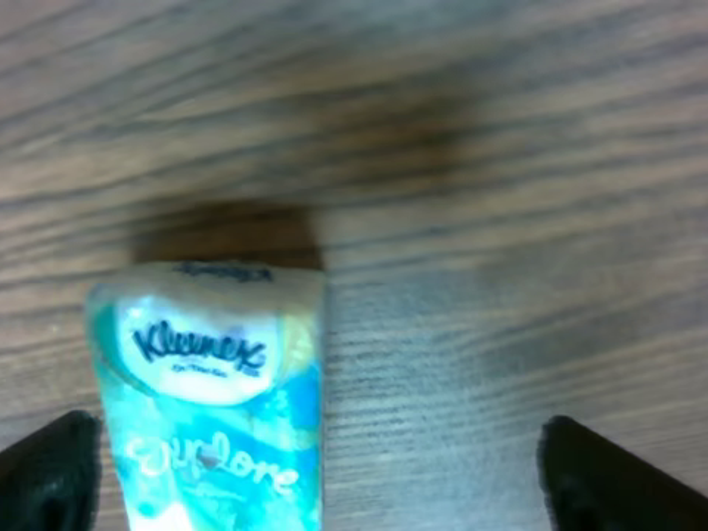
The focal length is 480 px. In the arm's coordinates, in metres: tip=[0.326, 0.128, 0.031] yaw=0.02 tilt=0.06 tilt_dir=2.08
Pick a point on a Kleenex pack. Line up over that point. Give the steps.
Kleenex pack: pixel (210, 413)
Where the gripper would land: (336, 339)
Gap right in the image ≈ -0.027 m
Gap up in the image ≈ -0.004 m
Image right, in the arm's axes = (cos(yaw), sin(yaw)) = (cos(0.02), sin(0.02)) = (1.000, 0.020)
Image up, in the arm's axes = (-sin(yaw), cos(yaw)) = (-0.020, 1.000)
Move = gap right × image right + gap up × image up = -0.027 × (1.000, 0.020) + (-0.004) × (-0.020, 1.000) = (-0.027, -0.005) m
Target = tip + move = (0.326, 0.128) + (-0.027, -0.005) = (0.299, 0.123) m
Distance to move = √((-0.027)² + (-0.005)²) = 0.027 m
Lined up before the move (within 0.02 m)? 0.027 ≥ 0.02, so no
